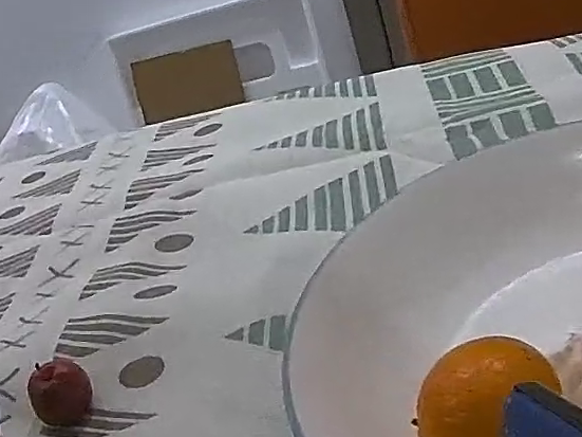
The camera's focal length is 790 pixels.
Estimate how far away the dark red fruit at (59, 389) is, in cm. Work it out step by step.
True span ~ 2.6 cm
Edge pixels: (52, 358), (69, 425)
Span in pixels = sqrt((69 - 52)**2 + (425 - 358)**2) = 69 px
Distance = focal length * true span / span in pixels = 790 * 2.6 / 69 = 29.8 cm
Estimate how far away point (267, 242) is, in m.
0.35
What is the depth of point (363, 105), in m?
0.47
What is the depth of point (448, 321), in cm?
25.8
